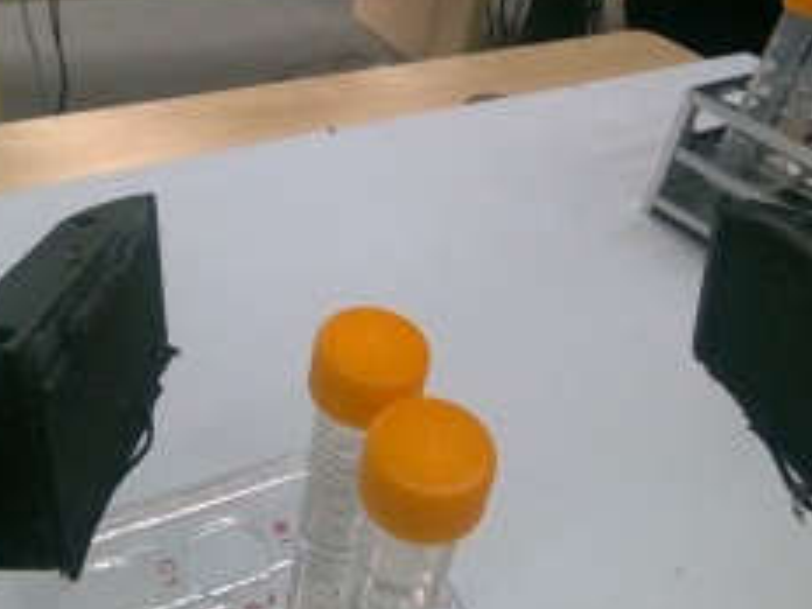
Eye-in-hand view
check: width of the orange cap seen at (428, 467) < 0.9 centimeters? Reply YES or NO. NO.
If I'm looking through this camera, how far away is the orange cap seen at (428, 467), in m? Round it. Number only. 0.11
